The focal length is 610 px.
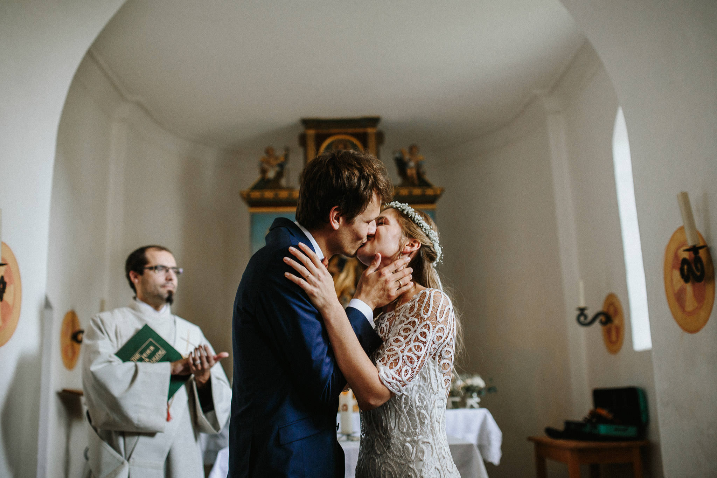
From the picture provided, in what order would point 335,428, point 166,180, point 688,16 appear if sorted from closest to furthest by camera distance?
point 335,428, point 688,16, point 166,180

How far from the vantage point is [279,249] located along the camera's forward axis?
195cm

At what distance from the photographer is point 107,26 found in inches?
218

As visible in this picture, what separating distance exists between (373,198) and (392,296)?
37 cm

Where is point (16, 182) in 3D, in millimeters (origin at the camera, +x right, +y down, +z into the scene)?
(-1807, -298, 3232)

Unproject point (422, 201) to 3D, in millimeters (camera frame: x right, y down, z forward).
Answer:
(777, -454, 7473)

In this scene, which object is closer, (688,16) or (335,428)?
(335,428)

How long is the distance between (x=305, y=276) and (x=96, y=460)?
2308mm

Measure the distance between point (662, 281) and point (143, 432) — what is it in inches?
119

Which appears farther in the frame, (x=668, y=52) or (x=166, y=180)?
(x=166, y=180)

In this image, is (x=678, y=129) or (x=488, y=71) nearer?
(x=678, y=129)

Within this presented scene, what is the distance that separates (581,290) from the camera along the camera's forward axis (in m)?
5.55

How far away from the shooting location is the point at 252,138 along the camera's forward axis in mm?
8164

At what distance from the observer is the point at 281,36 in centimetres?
582

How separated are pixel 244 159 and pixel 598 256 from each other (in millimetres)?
4937

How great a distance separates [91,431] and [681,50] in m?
3.79

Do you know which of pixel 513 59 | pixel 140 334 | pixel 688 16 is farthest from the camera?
pixel 513 59

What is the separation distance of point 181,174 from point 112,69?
5.99 ft

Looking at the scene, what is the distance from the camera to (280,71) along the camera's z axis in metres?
6.48

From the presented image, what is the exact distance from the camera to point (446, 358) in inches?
90.2

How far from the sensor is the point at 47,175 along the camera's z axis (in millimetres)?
3500

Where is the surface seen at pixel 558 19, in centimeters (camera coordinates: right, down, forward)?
(185, -204, 567)

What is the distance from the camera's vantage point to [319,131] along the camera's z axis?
761 cm
